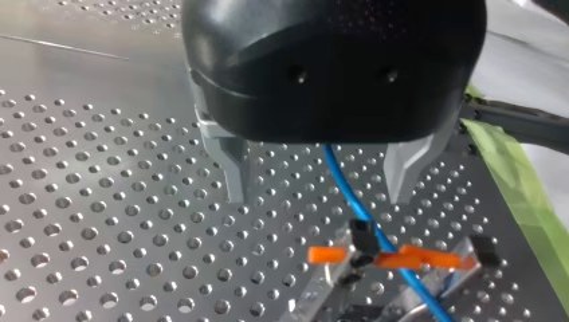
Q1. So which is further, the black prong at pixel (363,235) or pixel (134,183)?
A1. It would be pixel (134,183).

